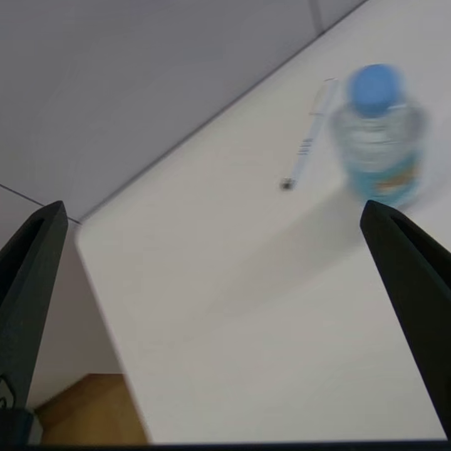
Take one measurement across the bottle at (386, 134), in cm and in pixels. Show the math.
Real span ≈ 6.7 cm
Edge pixels: (331, 127), (423, 140)
Span in pixels = √((423 - 331)² + (140 - 127)²) = 93 px
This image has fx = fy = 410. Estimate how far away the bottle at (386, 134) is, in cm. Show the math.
Distance from the camera = focal length · real span / span in pixels = 410 · 6.7 / 93 = 29.5 cm
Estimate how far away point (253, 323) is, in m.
0.422
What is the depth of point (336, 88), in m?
0.468
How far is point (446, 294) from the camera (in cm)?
8.3
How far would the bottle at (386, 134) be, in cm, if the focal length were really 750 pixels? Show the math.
Distance from the camera = focal length · real span / span in pixels = 750 · 6.7 / 93 = 54.0 cm
